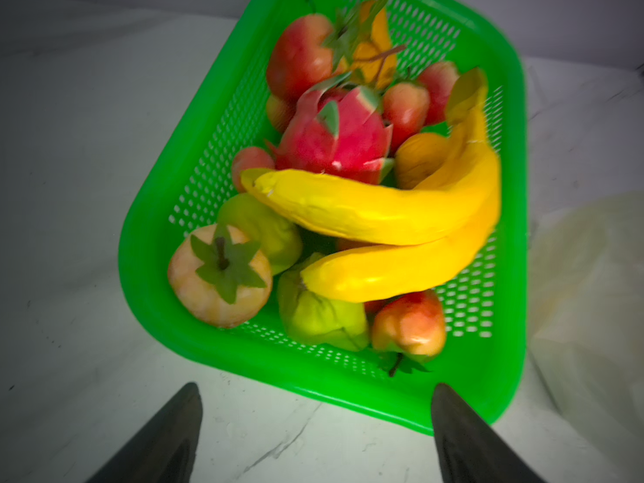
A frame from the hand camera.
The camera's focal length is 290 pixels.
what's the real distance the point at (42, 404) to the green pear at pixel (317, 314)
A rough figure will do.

The distance is about 20 centimeters.

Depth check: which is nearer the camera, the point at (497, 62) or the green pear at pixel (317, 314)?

Should be the green pear at pixel (317, 314).

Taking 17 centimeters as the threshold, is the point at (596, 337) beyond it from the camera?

Yep

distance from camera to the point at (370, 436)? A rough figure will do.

Roughly 25 centimeters from the viewpoint.

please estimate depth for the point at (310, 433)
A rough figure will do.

About 24 centimeters from the camera.

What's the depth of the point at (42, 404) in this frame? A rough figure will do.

21 centimeters, roughly.

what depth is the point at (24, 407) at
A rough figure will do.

The point at (24, 407) sits about 21 centimeters away.

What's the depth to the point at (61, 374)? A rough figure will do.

Close to 22 centimeters.

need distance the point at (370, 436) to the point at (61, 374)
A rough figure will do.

That's roughly 24 centimeters.

